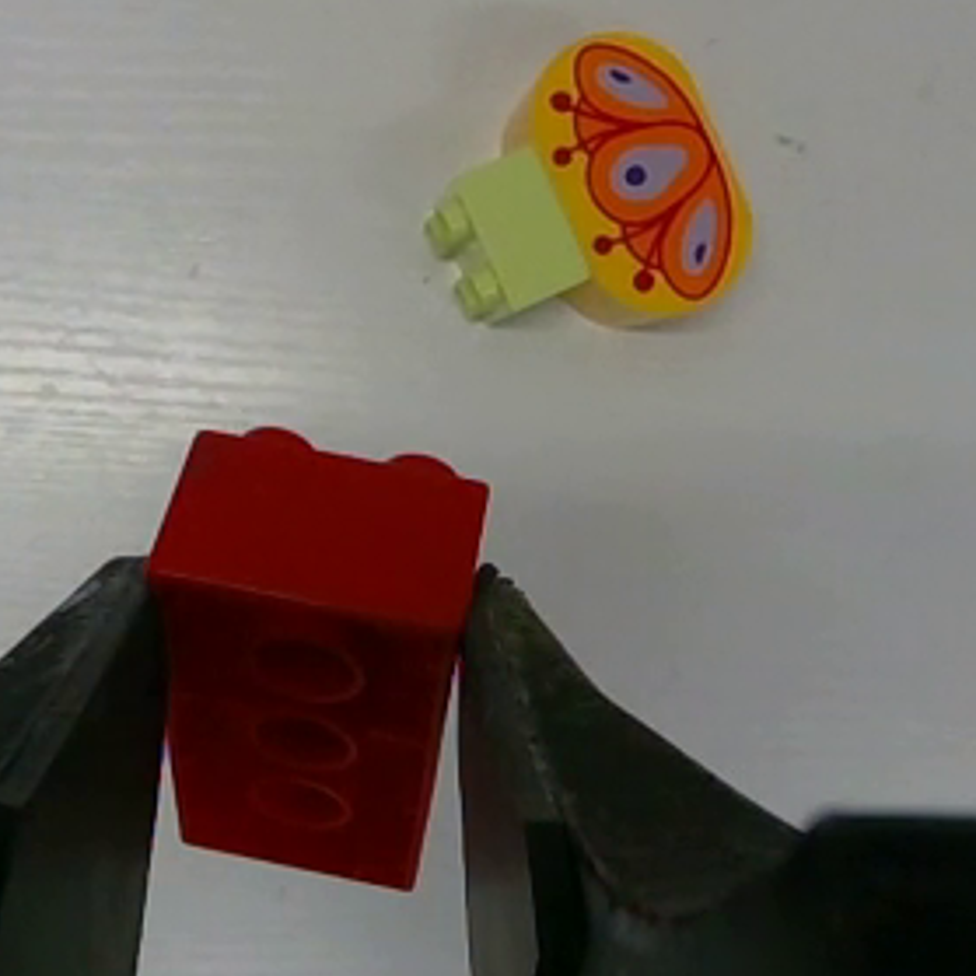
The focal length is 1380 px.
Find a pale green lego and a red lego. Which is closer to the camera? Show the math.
Pale green lego: at (501, 225), depth ≈ 29.6 cm
Red lego: at (309, 575), depth ≈ 13.6 cm
Compare the depths: 13.6 < 29.6
Closer to the camera: red lego
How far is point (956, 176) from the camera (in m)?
0.337
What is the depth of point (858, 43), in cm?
33.5
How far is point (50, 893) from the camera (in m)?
0.091
